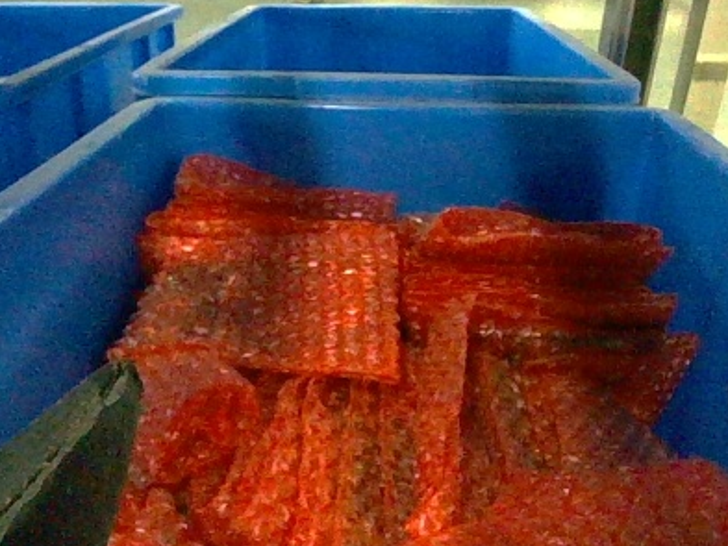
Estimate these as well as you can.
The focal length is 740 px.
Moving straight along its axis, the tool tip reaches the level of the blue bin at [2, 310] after six inches.
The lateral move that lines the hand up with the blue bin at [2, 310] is six inches to the left.
